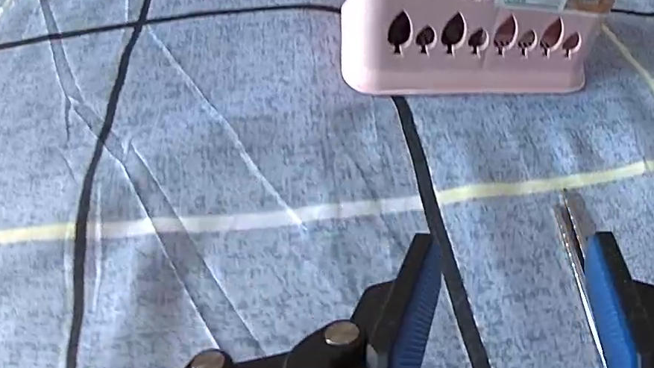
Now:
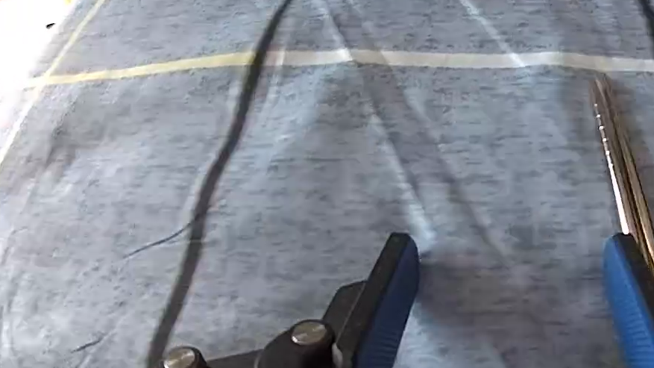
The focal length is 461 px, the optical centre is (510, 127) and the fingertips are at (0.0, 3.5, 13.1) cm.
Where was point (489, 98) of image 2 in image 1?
[273, 259]
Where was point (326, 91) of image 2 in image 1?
[140, 266]
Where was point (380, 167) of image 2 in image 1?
[198, 337]
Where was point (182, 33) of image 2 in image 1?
[12, 194]
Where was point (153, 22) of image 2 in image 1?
out of view
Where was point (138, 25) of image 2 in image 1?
out of view
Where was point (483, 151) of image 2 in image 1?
[275, 312]
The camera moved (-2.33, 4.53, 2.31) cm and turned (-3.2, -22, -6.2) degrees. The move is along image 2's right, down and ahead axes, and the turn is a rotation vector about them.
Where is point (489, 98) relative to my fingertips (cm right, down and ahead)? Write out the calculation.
Same point in image 1: (273, 259)
Lens distortion: too large to triangulate
Depth ≈ 15.8 cm
Right of the camera = (x - centre x) × depth / focal length = (489 - 510) × 15.8 / 461 = -0.7 cm
Down from the camera = (y - centre y) × depth / focal length = (98 - 127) × 15.8 / 461 = -1.0 cm
From the fingertips = (right, down, depth) - fingertips = (-0.7, -1.0, 15.8) - (0.0, 3.5, 13.1) = (-0.7, -4.5, 2.7) cm
Is that point where the fingertips would close? no
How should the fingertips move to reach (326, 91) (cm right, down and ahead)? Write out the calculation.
Same point in image 1: (140, 266)
Lens distortion: too large to triangulate
Depth ≈ 15.6 cm
Right of the camera ≈ -6.6 cm
Down from the camera ≈ -1.3 cm
From the fingertips = (right, down, depth) - fingertips = (-6.6, -1.3, 15.6) - (0.0, 3.5, 13.1) = (-6.6, -4.8, 2.5) cm
Is that point where the fingertips would close? no
